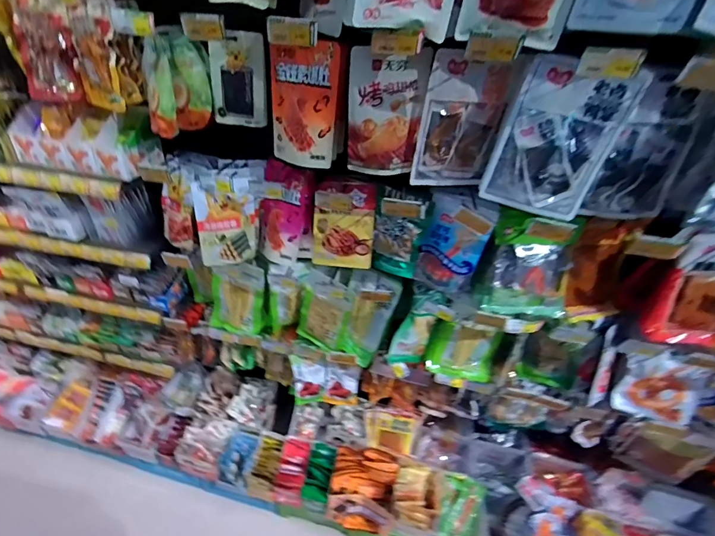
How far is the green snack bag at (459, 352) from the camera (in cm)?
108.2
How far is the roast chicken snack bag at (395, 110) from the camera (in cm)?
82.0
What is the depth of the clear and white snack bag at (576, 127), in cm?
74.1
